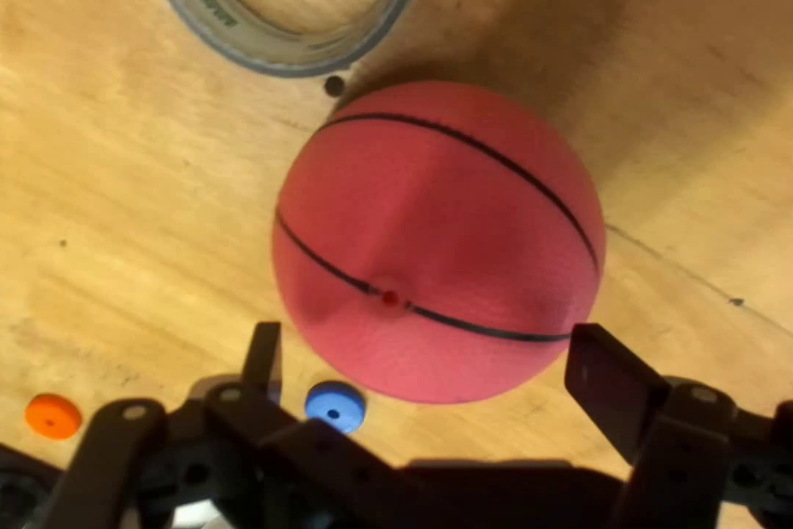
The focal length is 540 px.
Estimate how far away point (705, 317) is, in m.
0.274
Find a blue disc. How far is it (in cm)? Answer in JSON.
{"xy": [334, 405], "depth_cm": 33.2}
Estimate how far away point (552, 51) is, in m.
0.219
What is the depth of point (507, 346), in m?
0.166
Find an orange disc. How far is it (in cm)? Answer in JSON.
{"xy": [53, 416], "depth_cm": 37.5}
